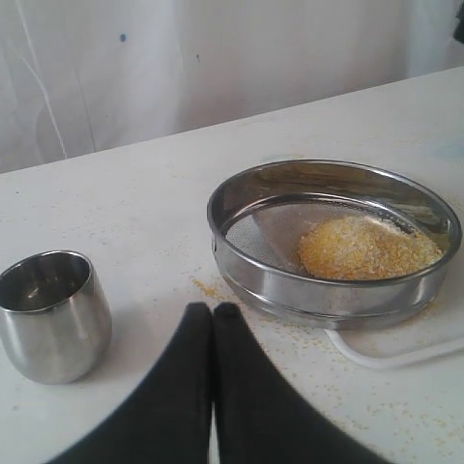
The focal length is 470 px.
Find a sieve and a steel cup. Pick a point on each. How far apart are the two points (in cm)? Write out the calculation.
Sieve: at (333, 243), depth ≈ 45.0 cm
Steel cup: at (50, 313), depth ≈ 30.6 cm
Difference in the image plane ≈ 22.2 cm
Depth difference = 45.0 - 30.6 = 14.4 cm
Straight-line distance = sqrt(difference in the image plane^2 + depth difference^2) = sqrt(22.2^2 + 14.4^2) = 26.5 cm
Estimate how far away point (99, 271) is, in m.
0.46
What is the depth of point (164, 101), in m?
0.79
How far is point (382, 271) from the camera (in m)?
0.40
